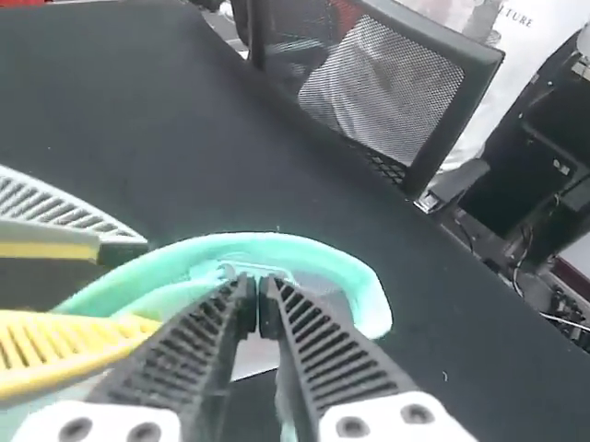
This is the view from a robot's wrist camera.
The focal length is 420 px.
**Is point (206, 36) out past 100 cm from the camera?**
nope

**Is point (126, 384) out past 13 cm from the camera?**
nope

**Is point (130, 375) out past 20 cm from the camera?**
nope

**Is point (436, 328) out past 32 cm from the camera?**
yep

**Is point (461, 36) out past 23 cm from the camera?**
yep

